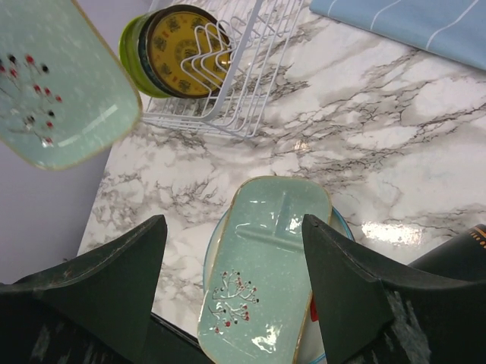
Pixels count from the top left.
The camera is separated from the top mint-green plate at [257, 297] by 0.338 m.
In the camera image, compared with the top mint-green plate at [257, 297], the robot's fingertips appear higher.
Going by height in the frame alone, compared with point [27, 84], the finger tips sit lower.
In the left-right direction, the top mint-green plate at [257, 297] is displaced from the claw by 0.020 m right.
